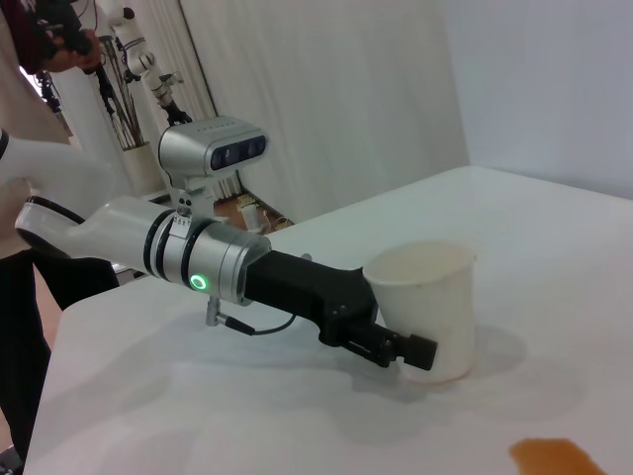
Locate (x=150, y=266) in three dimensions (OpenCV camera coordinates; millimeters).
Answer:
(-125, 20, 435)

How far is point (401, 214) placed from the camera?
779 millimetres

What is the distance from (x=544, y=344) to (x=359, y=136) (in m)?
1.41

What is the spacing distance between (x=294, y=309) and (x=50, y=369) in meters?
0.31

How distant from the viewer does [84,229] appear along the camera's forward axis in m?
0.45

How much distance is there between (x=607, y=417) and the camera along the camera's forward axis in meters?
0.35

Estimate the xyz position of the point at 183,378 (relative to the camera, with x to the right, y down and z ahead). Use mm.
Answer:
(-119, 118, 511)

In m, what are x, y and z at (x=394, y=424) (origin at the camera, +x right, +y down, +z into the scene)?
(0.046, 0.119, 0.388)

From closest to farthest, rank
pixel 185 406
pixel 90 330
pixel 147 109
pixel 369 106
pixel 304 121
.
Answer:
pixel 185 406, pixel 90 330, pixel 369 106, pixel 304 121, pixel 147 109

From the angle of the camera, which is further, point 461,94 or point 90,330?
point 461,94

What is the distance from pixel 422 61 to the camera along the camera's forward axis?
1.33 m

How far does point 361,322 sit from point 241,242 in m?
0.10

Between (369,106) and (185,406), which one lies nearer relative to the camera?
(185,406)

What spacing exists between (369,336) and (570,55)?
0.43 m

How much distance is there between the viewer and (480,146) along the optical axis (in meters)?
0.87

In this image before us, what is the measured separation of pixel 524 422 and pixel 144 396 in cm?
30.3

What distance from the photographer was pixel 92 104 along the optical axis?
2.99m

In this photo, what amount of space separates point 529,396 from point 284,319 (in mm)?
253

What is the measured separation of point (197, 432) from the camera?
43.2cm

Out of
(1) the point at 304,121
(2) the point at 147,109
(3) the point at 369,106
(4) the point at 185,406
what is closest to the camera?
(4) the point at 185,406

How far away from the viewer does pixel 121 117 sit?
4353 mm

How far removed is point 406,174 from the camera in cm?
156.5

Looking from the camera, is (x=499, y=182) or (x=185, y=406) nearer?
(x=185, y=406)
